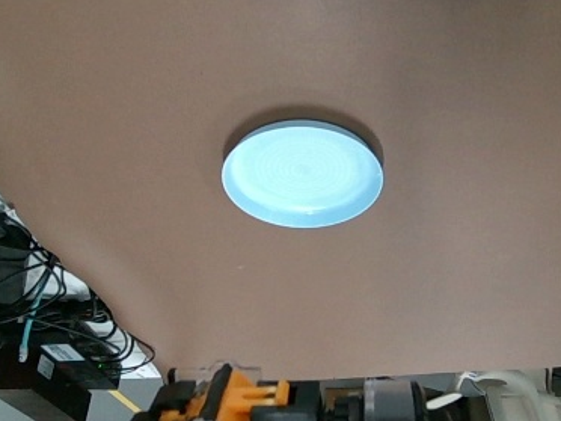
Euclidean the spot at column 398, row 399–the spot at column 496, row 127 (centimetres)	52
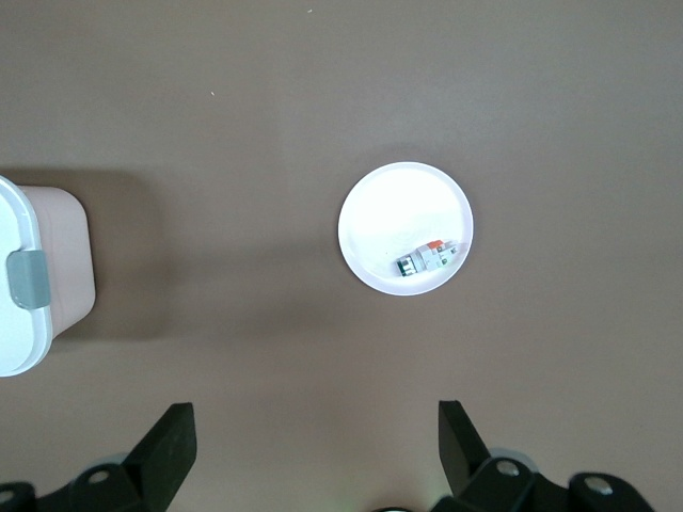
Euclidean the spot at column 111, row 366–the spot at column 57, row 449 (centimetres)	18
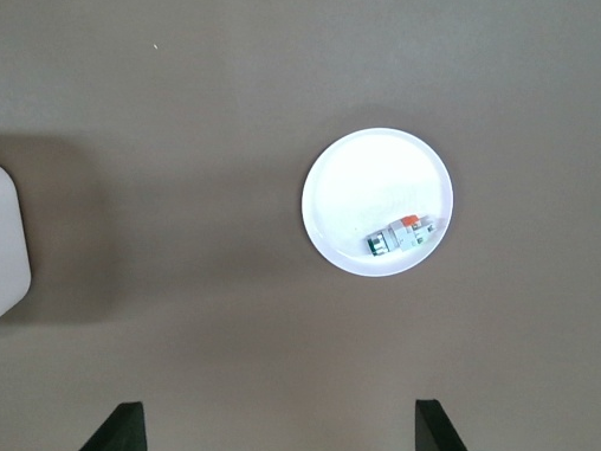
Euclidean the spot at column 369, row 191–the spot at column 511, row 23 (centimetres)	25
